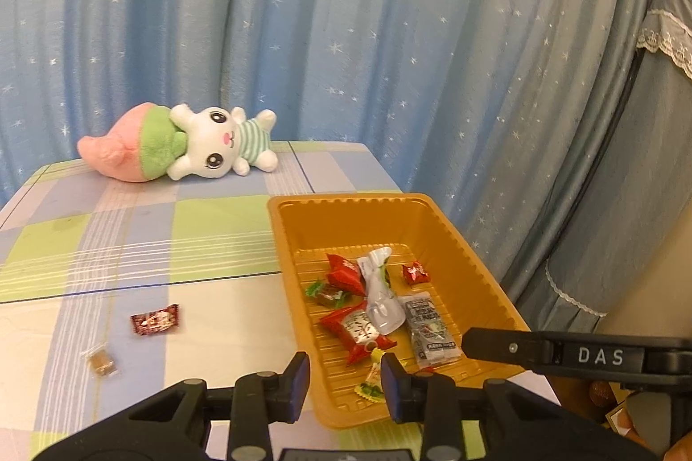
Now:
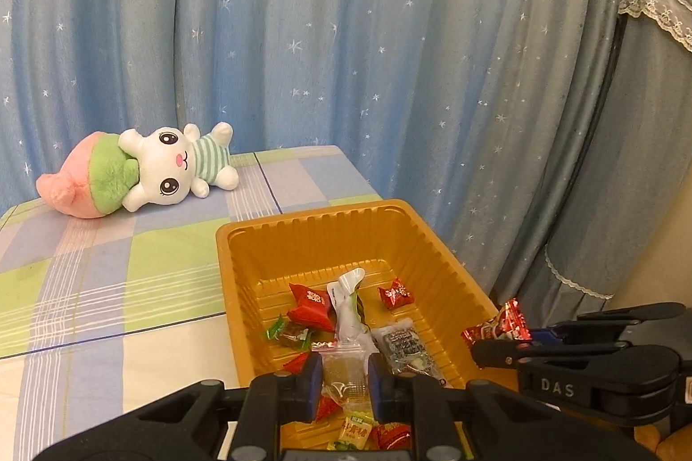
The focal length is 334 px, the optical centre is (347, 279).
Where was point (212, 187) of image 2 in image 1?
[251, 167]
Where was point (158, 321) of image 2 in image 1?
[200, 276]
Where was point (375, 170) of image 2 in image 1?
[395, 171]
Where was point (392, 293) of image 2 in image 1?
[413, 270]
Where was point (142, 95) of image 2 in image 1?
[190, 74]
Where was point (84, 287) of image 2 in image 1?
[127, 241]
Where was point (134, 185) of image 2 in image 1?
[181, 155]
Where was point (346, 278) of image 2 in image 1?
[375, 254]
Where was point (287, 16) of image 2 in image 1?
[332, 19]
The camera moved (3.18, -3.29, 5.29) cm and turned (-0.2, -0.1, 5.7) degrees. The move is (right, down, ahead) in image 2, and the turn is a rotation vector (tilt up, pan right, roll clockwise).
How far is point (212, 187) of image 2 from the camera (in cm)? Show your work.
In image 1: (251, 167)
Lens distortion: too large to triangulate
Depth by eye ≈ 50.7 cm
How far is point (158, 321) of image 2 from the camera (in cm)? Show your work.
In image 1: (200, 276)
Lens distortion: too large to triangulate
Depth by eye ≈ 30.6 cm
